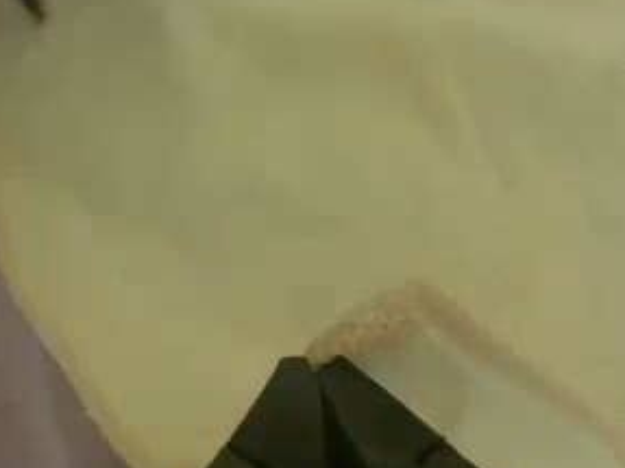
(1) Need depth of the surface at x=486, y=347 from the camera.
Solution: 219 millimeters
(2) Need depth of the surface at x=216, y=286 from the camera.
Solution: 225 millimeters
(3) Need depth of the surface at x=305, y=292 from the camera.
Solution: 224 millimeters
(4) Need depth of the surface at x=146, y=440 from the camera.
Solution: 214 millimeters
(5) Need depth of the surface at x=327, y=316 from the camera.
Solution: 222 millimeters
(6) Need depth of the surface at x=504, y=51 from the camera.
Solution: 241 millimeters
